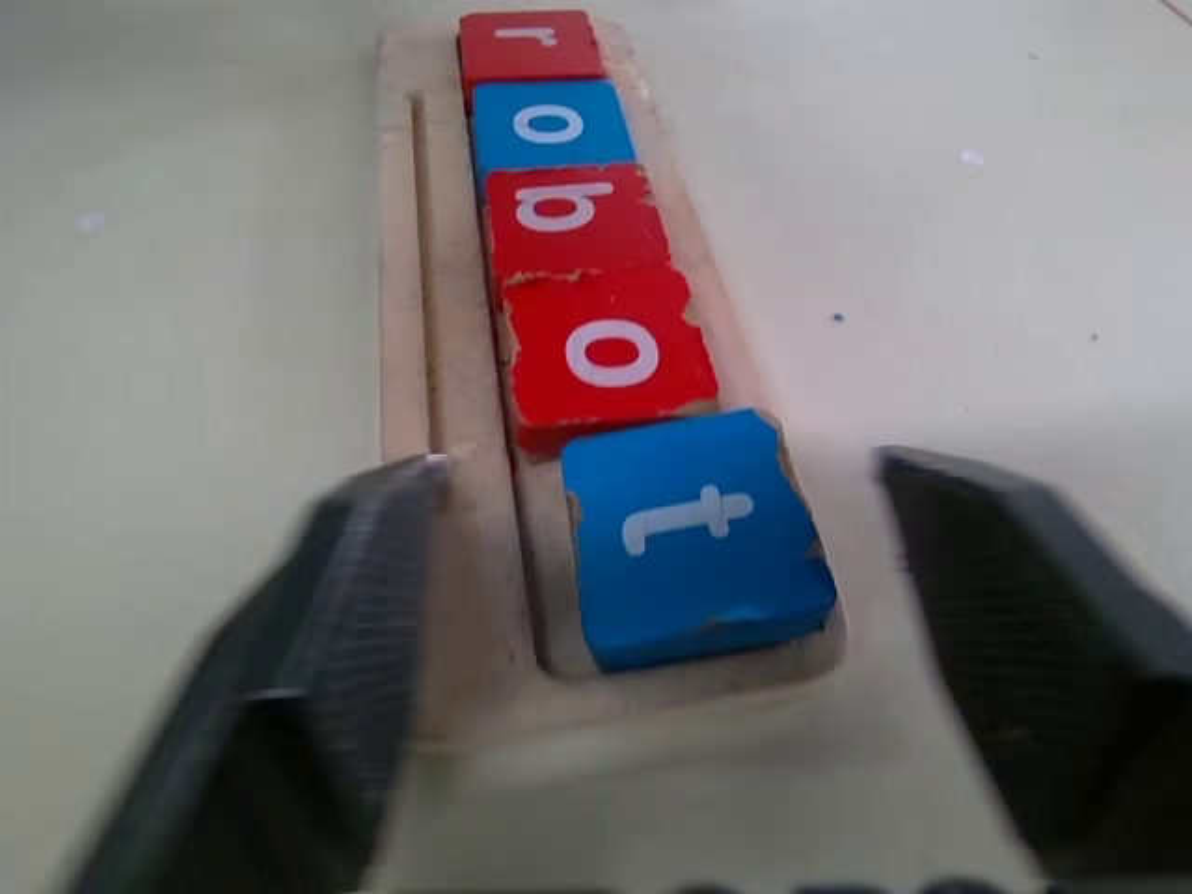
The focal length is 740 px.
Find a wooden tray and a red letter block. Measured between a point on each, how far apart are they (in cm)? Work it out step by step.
Wooden tray: at (507, 665), depth ≈ 9.3 cm
Red letter block: at (565, 222), depth ≈ 12.8 cm
Difference in the image plane ≈ 6.7 cm
Depth difference = 12.8 − 9.3 = 3.5 cm
Straight-line distance = √(difference in the image plane² + depth difference²) = √(6.7² + 3.5²) = 7.6 cm
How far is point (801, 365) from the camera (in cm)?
12.9
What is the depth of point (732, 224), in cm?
15.1
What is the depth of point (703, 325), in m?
0.13
